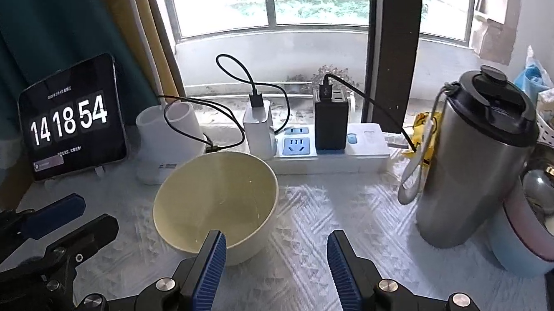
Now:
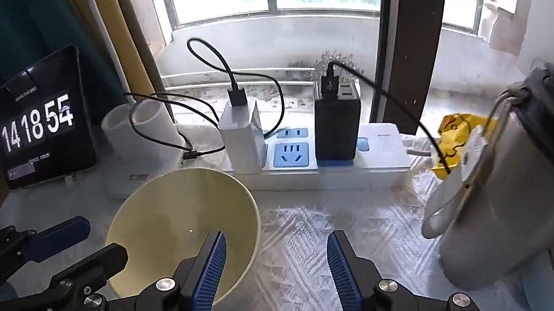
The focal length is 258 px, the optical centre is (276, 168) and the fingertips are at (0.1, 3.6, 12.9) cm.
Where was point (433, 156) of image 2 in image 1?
[409, 149]
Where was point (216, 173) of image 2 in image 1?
[241, 155]
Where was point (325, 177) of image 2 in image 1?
[323, 163]
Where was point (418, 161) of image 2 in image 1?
[398, 153]
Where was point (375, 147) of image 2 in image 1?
[362, 140]
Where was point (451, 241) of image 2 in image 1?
[423, 208]
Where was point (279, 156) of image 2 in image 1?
[287, 148]
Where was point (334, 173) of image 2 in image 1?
[330, 159]
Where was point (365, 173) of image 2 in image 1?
[354, 159]
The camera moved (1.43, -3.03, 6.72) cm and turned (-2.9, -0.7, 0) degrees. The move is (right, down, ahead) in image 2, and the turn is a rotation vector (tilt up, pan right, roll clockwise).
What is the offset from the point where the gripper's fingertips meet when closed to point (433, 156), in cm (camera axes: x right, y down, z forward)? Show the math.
Same point in image 1: (409, 149)
Lens distortion: too large to triangulate
Depth ≈ 24.2 cm
Right of the camera ≈ 17.0 cm
Down from the camera ≈ -1.2 cm
From the fingertips = (right, down, depth) − fingertips = (17.0, -1.2, 24.2) − (0.1, 3.6, 12.9) = (16.9, -4.8, 11.3) cm
Would closing now pinch that exact spot? no
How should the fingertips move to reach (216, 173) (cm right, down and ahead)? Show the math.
Same point in image 1: (241, 155)
Lens distortion: small
With the camera's turn undone = (241, 155) rotated by (2.9, 0.7, 0) degrees = (244, 142)
Parallax in y = 142 − 173 = -31 px
Pixels from centre = 142 − 168 = -26 px
Depth = (focal length × move down − pixels from centre × move ahead) ÷ parallax = (258 × (-3.03) − (-26) × 6.72) ÷ (-31) = (-781.74 − (-174.72)) ÷ (-31) = -607.02 ÷ (-31) = 19.6 cm
Right of the camera = (x − centre x) × depth ÷ focal length = (216 − 276) × 19.6 ÷ 258 = -4.6 cm
Down from the camera = (y − centre y) × depth ÷ focal length = (173 − 168) × 19.6 ÷ 258 = 0.4 cm
From the fingertips = (right, down, depth) − fingertips = (-4.6, 0.4, 19.6) − (0.1, 3.6, 12.9) = (-4.7, -3.2, 6.7) cm
Would closing now pinch that exact spot? no
